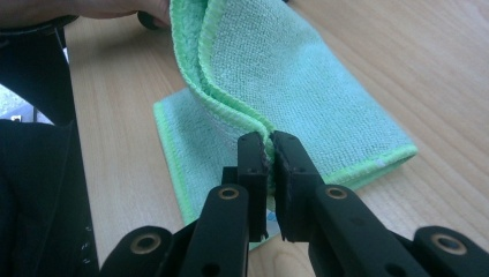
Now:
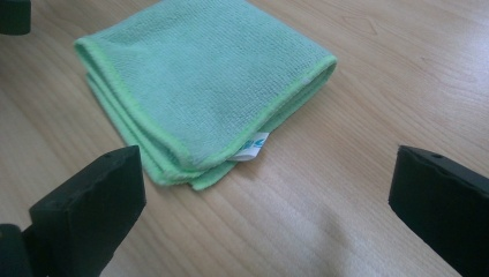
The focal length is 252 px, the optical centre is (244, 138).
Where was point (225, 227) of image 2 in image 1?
[465, 203]
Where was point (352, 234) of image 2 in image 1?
out of view
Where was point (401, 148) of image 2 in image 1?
on the gripper
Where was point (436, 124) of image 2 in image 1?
out of view
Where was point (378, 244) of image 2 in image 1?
out of view
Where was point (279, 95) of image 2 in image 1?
moved
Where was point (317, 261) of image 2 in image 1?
out of view
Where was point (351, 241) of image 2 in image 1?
out of view
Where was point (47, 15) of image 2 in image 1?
out of view
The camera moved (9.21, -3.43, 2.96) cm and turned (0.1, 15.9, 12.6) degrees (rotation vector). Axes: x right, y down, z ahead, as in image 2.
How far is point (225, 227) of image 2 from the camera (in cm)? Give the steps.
Same point in image 1: (465, 203)
Lens distortion: small
With the camera's turn undone = (465, 203) rotated by (-0.1, -15.9, -12.6) degrees = (371, 158)
Disparity in x = 371 - 225 = 146 px
Pixels from centre = 371 - 244 = 127 px
Depth = (focal length * move right - pixels from centre * move ahead) / disparity = (252 * 9.21 - 127 * 2.96) / 146 = (2320.92 - 375.92) / 146 = 1945 / 146 = 13.3 cm
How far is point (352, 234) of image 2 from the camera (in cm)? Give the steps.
Same point in image 1: out of view, so can't triangulate
Depth by eye: about 12.8 cm
